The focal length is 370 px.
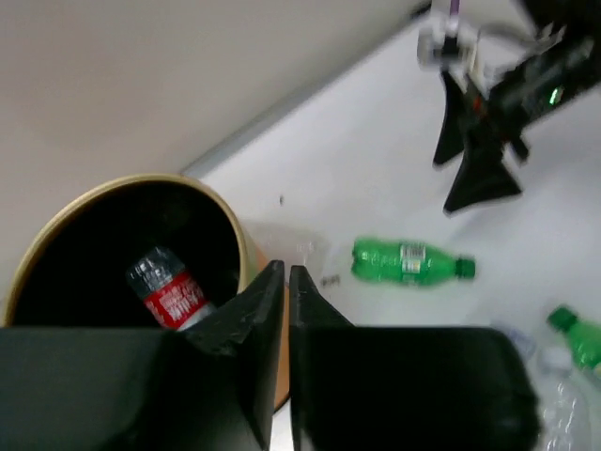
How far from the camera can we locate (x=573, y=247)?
50.7cm

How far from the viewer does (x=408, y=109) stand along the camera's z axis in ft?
2.232

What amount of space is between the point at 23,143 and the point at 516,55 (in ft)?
2.788

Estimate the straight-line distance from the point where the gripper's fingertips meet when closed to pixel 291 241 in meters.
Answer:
0.449

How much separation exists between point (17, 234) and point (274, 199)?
0.425 metres

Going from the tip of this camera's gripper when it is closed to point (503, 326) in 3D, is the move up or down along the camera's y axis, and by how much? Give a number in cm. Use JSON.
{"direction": "down", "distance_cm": 11.1}

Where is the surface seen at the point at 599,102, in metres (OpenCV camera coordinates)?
(0.498, -0.210, 0.608)

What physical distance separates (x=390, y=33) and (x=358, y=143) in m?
0.321

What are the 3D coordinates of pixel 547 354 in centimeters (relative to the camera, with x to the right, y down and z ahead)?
(2.2, 1.1, 3.2)

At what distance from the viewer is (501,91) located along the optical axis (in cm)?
34.8

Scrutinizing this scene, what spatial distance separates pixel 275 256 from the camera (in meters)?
0.591

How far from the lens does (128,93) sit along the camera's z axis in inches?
21.86

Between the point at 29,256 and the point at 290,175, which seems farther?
the point at 290,175

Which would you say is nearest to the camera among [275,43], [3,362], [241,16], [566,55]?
[3,362]

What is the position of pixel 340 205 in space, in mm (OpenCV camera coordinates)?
(66, -39, 612)

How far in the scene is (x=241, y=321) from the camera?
0.090 meters

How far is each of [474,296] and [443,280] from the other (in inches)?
2.00

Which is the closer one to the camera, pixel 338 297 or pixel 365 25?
pixel 338 297

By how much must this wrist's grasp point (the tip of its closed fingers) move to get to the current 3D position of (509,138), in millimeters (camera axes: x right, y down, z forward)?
(209, -104, 206)

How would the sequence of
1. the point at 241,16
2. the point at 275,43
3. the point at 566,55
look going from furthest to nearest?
the point at 275,43
the point at 241,16
the point at 566,55

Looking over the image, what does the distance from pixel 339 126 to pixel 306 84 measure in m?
0.137

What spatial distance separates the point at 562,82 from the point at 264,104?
51.7 cm

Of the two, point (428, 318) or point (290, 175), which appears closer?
point (428, 318)

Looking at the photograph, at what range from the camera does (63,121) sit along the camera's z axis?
525 mm

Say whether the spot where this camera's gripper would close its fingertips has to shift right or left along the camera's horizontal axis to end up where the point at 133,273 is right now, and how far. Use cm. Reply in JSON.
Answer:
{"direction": "left", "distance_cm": 18.5}

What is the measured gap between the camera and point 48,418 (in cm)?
2.9

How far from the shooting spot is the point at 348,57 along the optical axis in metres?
0.778
